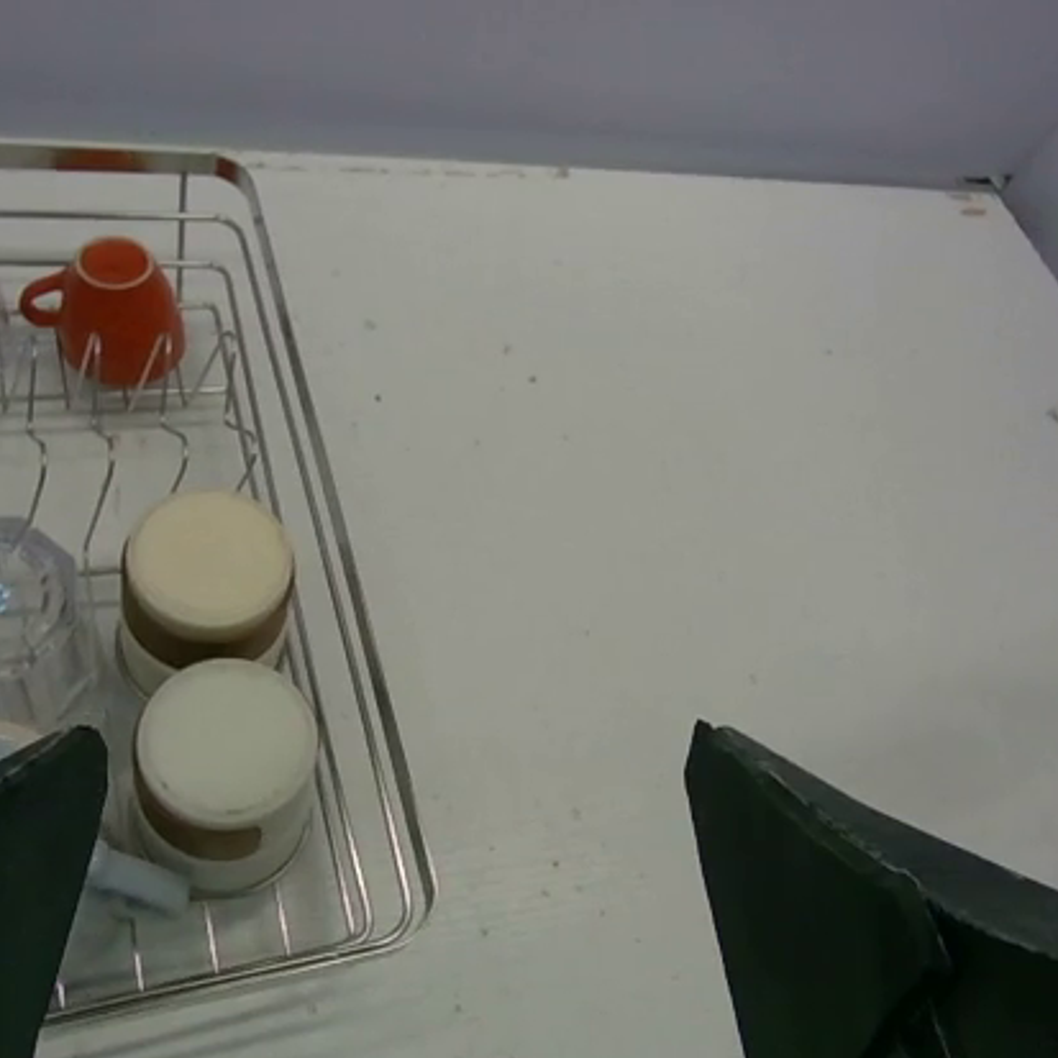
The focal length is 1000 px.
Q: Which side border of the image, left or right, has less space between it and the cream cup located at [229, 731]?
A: left
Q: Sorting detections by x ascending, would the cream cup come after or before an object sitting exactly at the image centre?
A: before
